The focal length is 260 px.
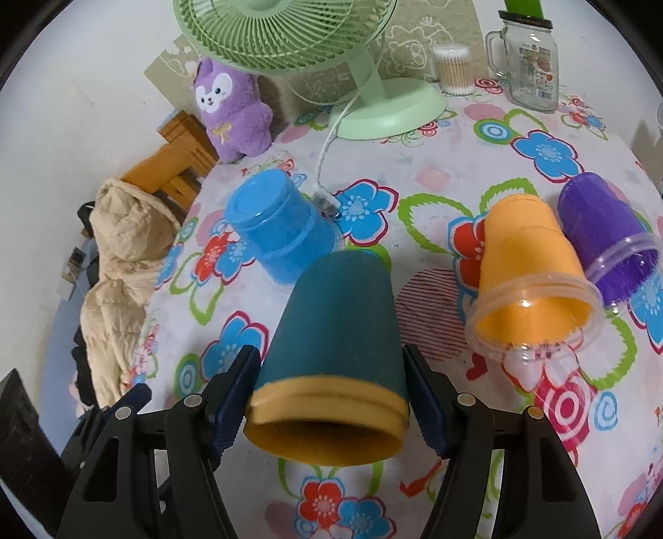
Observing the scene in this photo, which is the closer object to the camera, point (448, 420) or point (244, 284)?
point (448, 420)

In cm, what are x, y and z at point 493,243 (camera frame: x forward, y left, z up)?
(11.3, -8.6, 2.1)

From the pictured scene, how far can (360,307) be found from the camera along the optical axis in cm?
10.2

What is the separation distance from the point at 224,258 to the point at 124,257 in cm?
46.5

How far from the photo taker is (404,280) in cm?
17.7

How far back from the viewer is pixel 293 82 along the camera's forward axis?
34.8cm

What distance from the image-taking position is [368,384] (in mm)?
75

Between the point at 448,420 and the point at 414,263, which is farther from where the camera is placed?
the point at 414,263

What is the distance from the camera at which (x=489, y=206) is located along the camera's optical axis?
0.561 feet

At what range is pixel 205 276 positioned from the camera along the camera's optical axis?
283mm

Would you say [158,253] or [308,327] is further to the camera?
[158,253]

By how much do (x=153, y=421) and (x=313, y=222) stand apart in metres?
0.157

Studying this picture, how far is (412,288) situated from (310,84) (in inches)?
16.17

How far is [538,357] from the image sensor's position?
0.370 feet

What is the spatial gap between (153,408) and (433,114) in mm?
497

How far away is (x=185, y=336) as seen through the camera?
0.825 feet

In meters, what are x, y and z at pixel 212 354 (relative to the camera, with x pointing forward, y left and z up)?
(0.223, 0.113, -0.068)

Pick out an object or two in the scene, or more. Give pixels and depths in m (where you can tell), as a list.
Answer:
- orange cup [526, 265]: 0.083 m
- dark teal cup [338, 324]: 0.092 m
- purple cup [601, 232]
